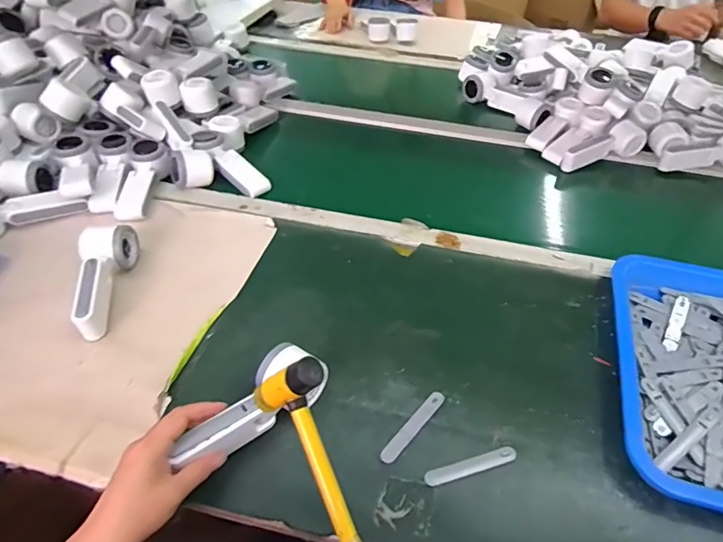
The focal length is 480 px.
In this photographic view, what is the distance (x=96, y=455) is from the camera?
48.2 cm

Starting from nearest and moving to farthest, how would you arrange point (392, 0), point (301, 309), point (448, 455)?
1. point (448, 455)
2. point (301, 309)
3. point (392, 0)

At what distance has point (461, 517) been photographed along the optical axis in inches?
16.87

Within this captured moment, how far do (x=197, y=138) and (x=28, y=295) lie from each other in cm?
33.9

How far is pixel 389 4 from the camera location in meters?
1.623

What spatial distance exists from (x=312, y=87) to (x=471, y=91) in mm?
922

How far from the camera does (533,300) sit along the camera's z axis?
625 mm

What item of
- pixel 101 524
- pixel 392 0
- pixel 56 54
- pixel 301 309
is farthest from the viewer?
pixel 392 0

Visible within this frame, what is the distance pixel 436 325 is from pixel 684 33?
1385 millimetres

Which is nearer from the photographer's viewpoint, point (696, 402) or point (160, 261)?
point (696, 402)

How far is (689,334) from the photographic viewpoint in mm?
552

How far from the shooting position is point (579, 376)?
540 mm

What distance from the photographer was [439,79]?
1.769 metres

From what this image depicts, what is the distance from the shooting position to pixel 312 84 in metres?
1.800

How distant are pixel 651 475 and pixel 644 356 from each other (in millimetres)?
152

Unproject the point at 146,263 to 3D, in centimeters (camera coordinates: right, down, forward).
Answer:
(-29.7, -1.1, 67.9)

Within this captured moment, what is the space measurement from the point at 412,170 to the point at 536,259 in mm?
391

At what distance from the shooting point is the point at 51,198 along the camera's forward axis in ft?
2.370

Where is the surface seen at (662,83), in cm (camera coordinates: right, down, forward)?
(62.0, -38.7, 95.2)

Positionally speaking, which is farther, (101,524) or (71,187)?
(71,187)

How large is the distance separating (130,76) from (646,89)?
99.5 centimetres

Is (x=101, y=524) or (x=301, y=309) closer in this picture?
(x=101, y=524)

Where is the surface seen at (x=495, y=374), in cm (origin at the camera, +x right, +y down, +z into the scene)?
(15.6, 12.0, 54.5)
